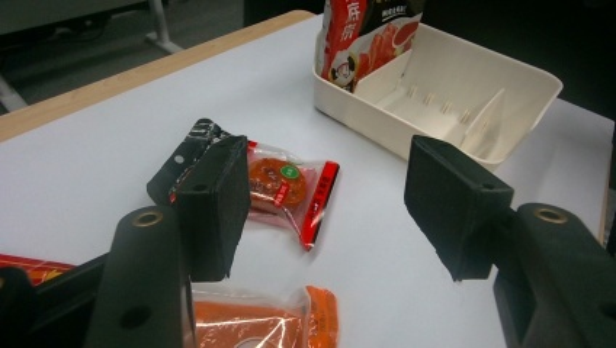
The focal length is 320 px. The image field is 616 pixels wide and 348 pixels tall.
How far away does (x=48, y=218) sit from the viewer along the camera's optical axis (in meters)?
0.256

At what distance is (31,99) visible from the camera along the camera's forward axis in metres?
1.365

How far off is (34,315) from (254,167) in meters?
0.237

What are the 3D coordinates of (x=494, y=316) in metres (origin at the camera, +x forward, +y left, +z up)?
(0.239, -0.143, -0.109)

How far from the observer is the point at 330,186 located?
0.299m

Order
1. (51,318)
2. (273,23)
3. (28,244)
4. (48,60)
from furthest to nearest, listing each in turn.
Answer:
(48,60) > (273,23) > (28,244) > (51,318)

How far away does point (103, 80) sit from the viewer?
0.419m

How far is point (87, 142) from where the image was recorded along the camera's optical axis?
318mm

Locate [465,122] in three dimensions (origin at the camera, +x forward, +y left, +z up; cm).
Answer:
(40.3, -20.2, 6.7)

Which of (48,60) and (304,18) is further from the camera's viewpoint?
(48,60)

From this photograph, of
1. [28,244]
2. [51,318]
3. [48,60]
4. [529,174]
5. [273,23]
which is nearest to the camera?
[51,318]

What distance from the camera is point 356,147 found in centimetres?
35.7

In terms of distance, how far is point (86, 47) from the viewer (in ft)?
5.622

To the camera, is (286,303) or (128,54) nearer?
(286,303)

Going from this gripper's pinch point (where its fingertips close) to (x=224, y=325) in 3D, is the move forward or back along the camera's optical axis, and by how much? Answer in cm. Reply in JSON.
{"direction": "forward", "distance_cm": 9.3}

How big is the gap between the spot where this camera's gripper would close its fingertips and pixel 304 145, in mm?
243

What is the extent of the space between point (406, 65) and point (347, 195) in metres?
0.221

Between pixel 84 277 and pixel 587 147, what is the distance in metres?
0.537

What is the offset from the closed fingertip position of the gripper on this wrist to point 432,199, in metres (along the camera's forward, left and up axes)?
(-0.014, -0.032, -0.012)

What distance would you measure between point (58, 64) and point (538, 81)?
6.549ft

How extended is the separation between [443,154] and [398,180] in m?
0.242

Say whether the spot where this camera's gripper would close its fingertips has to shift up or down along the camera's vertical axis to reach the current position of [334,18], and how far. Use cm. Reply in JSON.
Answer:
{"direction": "up", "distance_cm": 14.9}

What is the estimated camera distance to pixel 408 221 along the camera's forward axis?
0.963 feet

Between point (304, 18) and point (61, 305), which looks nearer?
point (61, 305)

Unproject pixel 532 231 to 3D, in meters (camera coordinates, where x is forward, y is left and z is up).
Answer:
(0.066, -0.047, -0.012)

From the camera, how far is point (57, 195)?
0.273m

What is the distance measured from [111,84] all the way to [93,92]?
0.077 feet
